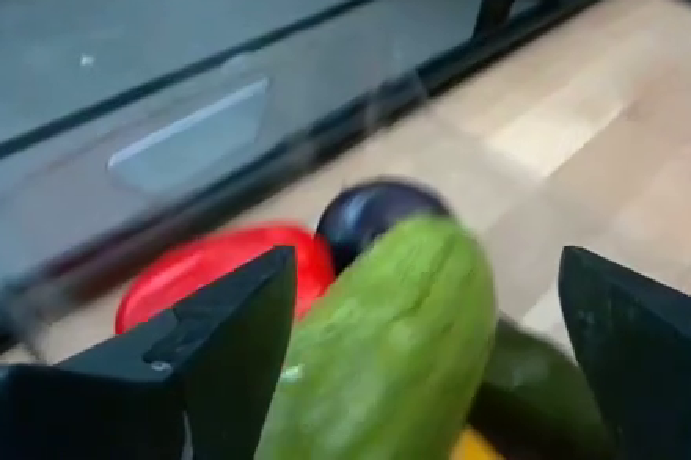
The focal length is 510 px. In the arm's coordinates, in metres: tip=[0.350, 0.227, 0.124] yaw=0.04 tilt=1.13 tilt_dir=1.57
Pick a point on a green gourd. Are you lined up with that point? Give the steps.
Green gourd: pixel (393, 336)
Where the gripper would land if lowered vertically: (412, 325)
Gap right in the image ≈ -0.005 m
Gap up in the image ≈ -0.004 m
Image right, in the arm's axes = (cos(yaw), sin(yaw)) = (cos(0.04), sin(0.04)) = (0.999, 0.040)
Image up, in the arm's axes = (-sin(yaw), cos(yaw)) = (-0.040, 0.999)
Move = gap right × image right + gap up × image up = -0.005 × (0.999, 0.040) + (-0.004) × (-0.040, 0.999) = (-0.005, -0.004) m
Goal = tip + move = (0.350, 0.227) + (-0.005, -0.004) = (0.345, 0.223) m
Length of the move = √((-0.005)² + (-0.004)²) = 0.006 m
Lined up (within 0.02 m)? 0.006 < 0.02, so yes
